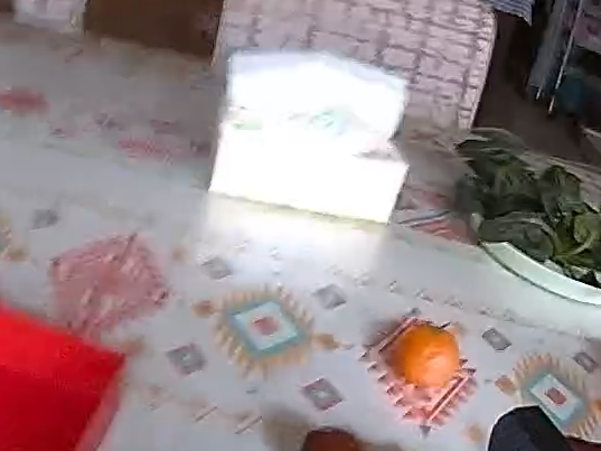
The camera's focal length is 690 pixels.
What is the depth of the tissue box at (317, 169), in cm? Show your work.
Actual size ≈ 13.8 cm
Edge pixels: (216, 148), (400, 188)
Size in pixels = √((400 − 216)² + (188 − 148)²) = 188 px
Depth = focal length × actual size / size in pixels = 690 × 13.8 / 188 = 50.6 cm
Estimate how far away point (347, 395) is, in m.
0.343
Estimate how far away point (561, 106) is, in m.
3.570
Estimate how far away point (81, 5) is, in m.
0.944
